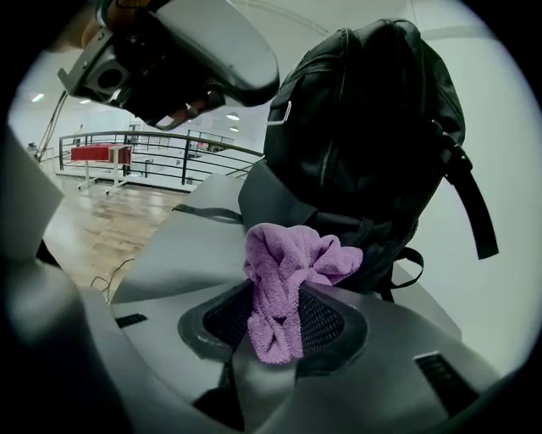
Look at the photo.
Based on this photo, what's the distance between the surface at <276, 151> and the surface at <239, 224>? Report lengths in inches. 8.5
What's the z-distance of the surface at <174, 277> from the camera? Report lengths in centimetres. 14.7
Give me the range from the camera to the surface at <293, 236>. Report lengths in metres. 0.106
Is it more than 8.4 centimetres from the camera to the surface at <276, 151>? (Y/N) Y
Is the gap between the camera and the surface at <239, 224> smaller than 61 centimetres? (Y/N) Y
